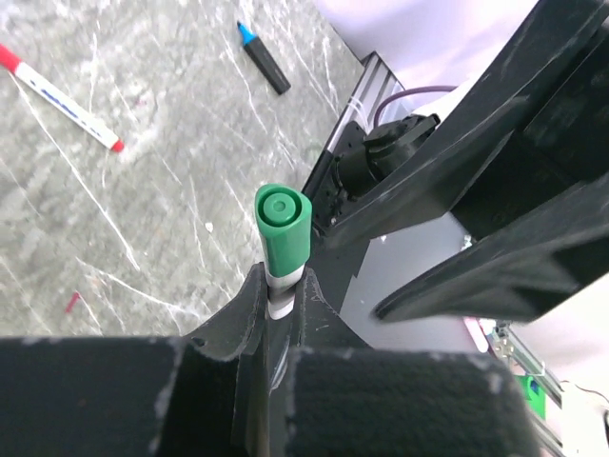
Question: Under 15 inches from the camera, the surface at (338,160)?
Answer: no

Question: I'd like to know the distance between the surface at (338,160) and the surface at (576,408). (in inches)
Answer: 30.2

Question: From this vantage point, how far off is the surface at (195,254)? (in inches)
Answer: 14.2

